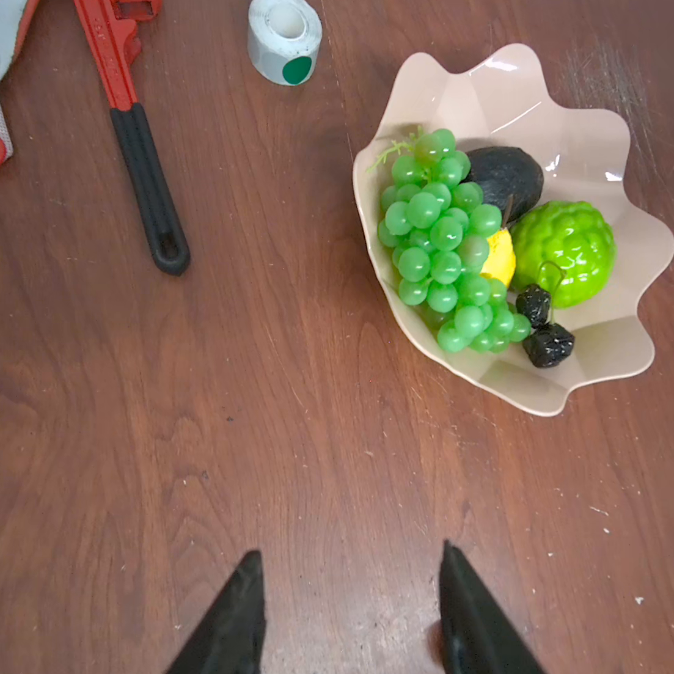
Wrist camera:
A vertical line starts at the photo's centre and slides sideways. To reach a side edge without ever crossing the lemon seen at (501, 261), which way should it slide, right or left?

left

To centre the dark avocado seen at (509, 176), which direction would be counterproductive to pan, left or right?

left

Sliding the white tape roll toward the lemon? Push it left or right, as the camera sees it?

right

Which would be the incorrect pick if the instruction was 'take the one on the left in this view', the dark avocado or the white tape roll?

the dark avocado

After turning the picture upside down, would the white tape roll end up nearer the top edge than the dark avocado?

no

